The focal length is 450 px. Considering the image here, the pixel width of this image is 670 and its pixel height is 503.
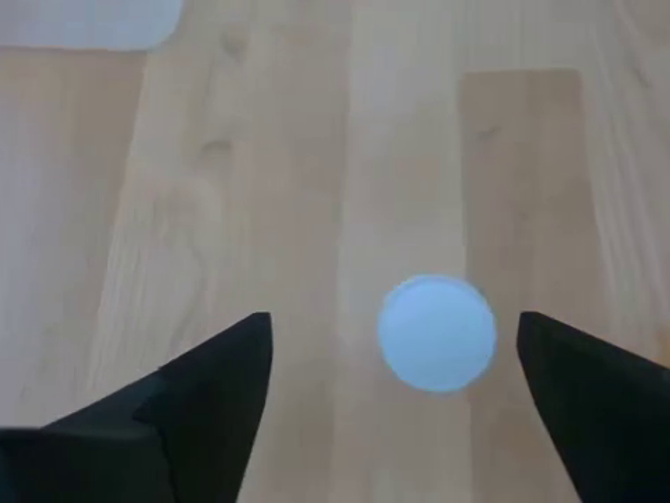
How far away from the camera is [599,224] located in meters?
0.159

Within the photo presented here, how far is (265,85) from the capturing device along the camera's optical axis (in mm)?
196

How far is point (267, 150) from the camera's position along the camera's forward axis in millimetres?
188

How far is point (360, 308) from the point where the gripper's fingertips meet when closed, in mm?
55

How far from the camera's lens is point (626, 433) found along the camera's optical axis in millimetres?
68

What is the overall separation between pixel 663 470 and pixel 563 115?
0.484 ft

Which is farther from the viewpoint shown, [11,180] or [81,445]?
[11,180]

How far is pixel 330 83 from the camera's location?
0.631 feet

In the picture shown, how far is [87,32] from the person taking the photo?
0.711 feet

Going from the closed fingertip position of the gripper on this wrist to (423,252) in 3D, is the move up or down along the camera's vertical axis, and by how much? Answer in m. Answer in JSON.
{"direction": "up", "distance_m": 0.020}

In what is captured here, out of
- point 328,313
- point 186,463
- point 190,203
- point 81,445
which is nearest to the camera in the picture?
point 81,445

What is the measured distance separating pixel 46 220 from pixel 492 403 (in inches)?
7.46

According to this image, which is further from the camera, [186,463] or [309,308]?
[309,308]

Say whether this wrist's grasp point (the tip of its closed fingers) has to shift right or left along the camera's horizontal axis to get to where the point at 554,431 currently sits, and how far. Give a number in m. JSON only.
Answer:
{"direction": "right", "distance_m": 0.029}

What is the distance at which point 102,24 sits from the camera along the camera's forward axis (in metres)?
0.218

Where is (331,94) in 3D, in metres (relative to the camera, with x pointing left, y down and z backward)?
(0.001, -0.066, -0.191)

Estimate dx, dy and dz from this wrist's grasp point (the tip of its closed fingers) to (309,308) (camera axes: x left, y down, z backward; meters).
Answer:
(0.025, 0.001, -0.058)

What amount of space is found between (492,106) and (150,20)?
16.0cm

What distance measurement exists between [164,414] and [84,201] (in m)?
0.160

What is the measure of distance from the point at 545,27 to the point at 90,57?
0.669ft

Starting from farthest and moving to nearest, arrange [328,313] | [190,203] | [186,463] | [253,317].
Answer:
[190,203] > [328,313] > [253,317] > [186,463]

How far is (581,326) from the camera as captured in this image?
0.494 ft

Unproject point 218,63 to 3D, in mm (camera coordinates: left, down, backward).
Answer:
(52, -83, -203)

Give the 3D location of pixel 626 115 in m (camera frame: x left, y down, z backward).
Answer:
(-0.113, -0.053, -0.170)

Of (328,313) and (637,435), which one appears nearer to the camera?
(637,435)

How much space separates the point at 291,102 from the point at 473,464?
15.4 cm

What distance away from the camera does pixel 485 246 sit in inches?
6.42
